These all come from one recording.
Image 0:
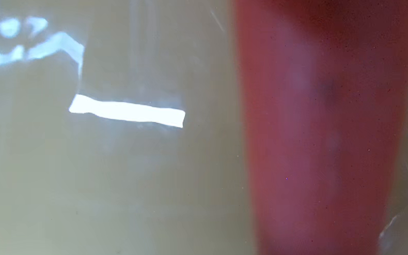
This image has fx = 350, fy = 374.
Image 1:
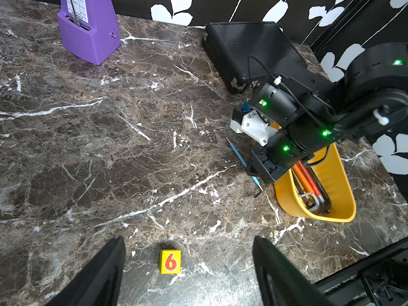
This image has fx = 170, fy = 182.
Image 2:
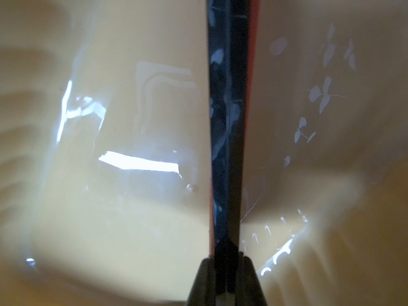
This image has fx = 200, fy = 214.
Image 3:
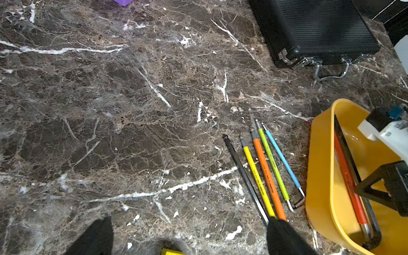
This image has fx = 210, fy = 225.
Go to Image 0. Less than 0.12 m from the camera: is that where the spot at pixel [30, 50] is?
Yes

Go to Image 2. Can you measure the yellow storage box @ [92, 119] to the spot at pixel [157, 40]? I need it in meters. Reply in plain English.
0.044 m

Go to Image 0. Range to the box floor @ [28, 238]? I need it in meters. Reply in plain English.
Approximately 0.098 m.

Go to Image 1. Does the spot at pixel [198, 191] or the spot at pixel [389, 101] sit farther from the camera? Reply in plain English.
The spot at pixel [198, 191], I'd say.

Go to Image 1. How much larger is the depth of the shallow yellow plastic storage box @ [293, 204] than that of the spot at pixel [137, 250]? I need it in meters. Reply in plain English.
About 0.082 m further away.

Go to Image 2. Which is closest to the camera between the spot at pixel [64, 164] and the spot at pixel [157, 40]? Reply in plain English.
I'd say the spot at pixel [157, 40].

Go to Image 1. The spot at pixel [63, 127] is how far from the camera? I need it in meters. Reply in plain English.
0.305 m, roughly.

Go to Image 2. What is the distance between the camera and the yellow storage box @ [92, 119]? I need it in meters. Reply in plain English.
0.094 m.

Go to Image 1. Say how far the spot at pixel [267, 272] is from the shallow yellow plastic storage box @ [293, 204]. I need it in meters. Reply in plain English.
Looks like 0.315 m.

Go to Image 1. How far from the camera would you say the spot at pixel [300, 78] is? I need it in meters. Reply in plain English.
Looks like 0.211 m.

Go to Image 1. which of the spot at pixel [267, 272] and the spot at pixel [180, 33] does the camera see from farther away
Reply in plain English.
The more distant is the spot at pixel [180, 33].

